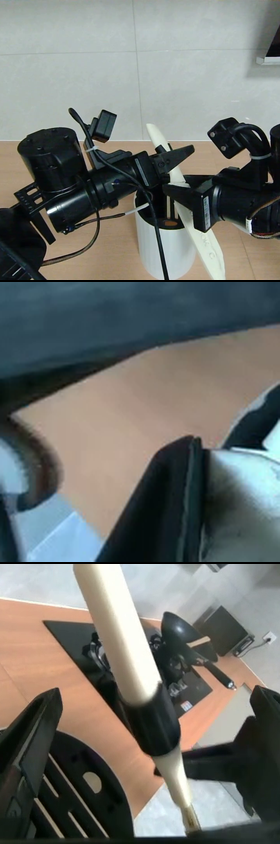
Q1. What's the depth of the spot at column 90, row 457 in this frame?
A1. ~52.6 cm.

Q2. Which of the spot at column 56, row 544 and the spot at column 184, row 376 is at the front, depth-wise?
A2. The spot at column 184, row 376.

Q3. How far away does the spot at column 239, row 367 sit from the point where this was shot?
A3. ~52.5 cm.

